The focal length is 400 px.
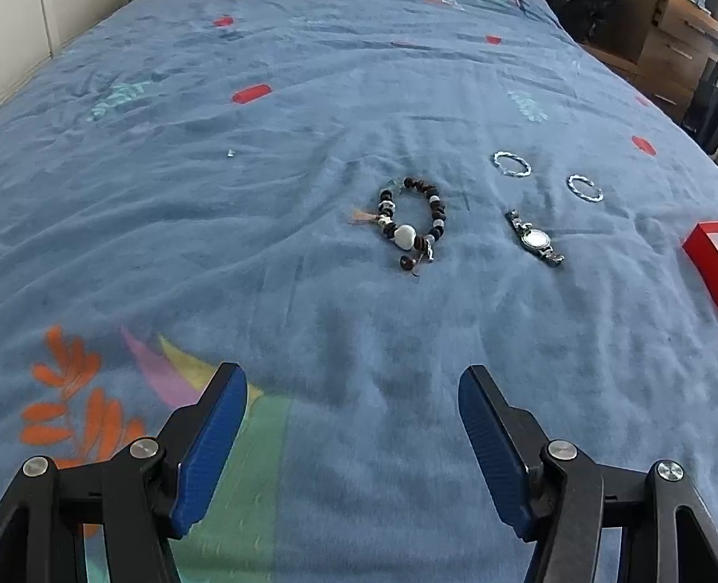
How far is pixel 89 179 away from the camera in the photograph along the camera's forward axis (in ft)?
0.94

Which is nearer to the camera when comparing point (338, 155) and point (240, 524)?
point (240, 524)

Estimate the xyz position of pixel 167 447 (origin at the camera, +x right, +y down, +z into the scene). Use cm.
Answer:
(-4.1, 3.4, 7.4)

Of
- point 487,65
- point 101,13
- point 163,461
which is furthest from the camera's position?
point 101,13

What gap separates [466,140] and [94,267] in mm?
349

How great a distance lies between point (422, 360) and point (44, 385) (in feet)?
0.77

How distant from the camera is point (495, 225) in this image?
293mm

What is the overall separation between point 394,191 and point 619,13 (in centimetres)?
191.0

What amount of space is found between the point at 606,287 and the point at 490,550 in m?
0.21

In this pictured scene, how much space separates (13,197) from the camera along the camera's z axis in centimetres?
27.1

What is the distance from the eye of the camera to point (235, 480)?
0.17 m

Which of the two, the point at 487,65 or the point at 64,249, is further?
the point at 487,65

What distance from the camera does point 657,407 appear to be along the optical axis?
0.20 meters

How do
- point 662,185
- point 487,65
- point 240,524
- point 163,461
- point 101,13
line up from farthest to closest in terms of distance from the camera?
1. point 101,13
2. point 487,65
3. point 662,185
4. point 240,524
5. point 163,461

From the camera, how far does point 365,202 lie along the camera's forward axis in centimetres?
29.0

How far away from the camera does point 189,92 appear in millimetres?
393

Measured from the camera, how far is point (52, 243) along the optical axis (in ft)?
0.79

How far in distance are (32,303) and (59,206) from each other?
0.10 meters

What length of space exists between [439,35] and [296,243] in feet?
1.97

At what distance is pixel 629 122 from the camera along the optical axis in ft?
1.65

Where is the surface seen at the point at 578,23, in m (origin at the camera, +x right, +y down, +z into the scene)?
(0.922, -1.087, 1.169)

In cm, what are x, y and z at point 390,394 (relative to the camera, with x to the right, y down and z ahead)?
(1.7, 5.6, 20.8)
